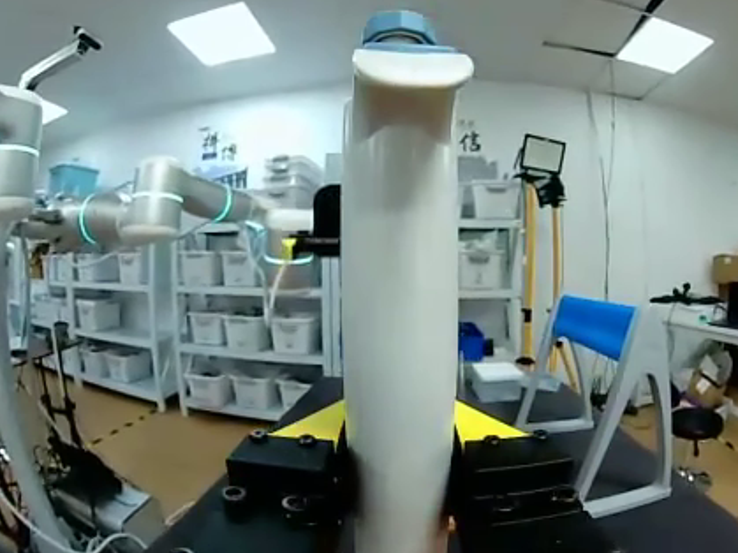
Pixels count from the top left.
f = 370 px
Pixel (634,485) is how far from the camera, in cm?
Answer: 36.4 cm
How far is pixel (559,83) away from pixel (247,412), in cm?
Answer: 348.3 cm
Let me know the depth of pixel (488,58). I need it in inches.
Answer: 90.5 in
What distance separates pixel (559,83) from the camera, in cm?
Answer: 248.3 cm
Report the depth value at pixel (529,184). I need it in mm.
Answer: 1962 mm
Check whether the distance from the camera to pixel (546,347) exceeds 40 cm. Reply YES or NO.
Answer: YES
